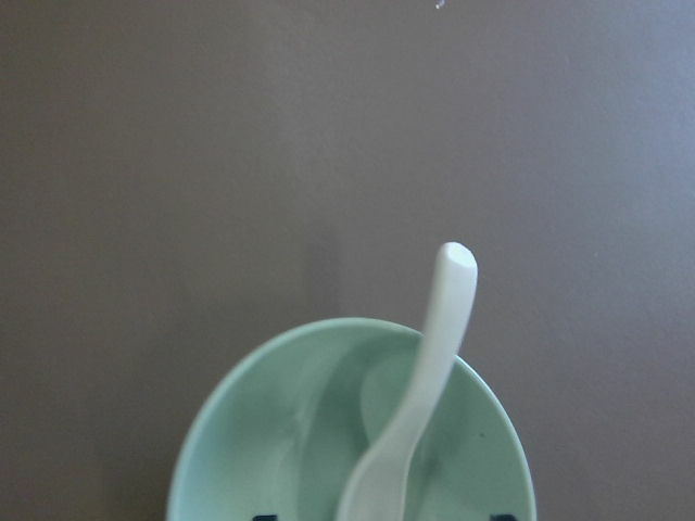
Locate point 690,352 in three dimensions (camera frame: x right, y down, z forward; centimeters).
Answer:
(19.5, 5.1, 28.5)

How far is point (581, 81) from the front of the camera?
0.32 meters

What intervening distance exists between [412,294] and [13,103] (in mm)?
210

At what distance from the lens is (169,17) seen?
0.872 feet

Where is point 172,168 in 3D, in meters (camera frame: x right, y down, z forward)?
(-0.086, -0.046, 0.247)

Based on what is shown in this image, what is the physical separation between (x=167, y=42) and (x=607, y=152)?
262 mm

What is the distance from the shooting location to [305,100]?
0.27 meters

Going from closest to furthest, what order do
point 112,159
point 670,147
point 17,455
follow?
point 17,455 < point 112,159 < point 670,147

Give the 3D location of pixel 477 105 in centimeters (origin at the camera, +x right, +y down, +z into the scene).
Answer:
(7.6, -9.2, 29.6)

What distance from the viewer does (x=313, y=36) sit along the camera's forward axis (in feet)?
0.93

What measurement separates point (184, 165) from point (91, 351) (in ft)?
0.32

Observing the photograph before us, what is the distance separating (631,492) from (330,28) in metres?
0.30

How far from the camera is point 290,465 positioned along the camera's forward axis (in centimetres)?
22.2

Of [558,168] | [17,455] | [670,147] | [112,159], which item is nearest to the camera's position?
[17,455]

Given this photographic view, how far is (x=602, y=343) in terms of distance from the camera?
0.27 m

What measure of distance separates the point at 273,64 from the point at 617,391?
25.5 cm

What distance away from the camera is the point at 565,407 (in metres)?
0.26

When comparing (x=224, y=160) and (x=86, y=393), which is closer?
(x=86, y=393)

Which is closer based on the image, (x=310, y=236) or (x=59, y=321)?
(x=59, y=321)

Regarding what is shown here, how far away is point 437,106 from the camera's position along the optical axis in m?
0.29

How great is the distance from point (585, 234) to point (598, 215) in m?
0.02

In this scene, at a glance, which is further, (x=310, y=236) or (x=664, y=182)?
(x=664, y=182)

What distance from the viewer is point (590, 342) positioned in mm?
272
